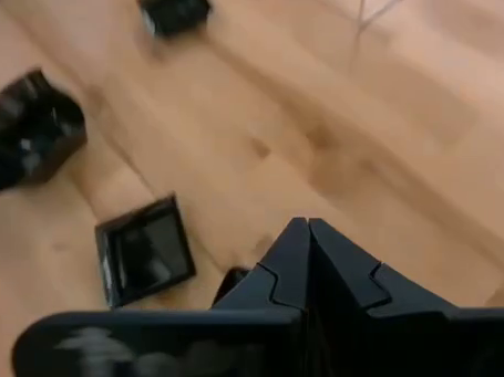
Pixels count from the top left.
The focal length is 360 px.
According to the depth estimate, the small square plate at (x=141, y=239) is 0.257 m from the camera.
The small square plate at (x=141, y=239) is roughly 0.062 m across.
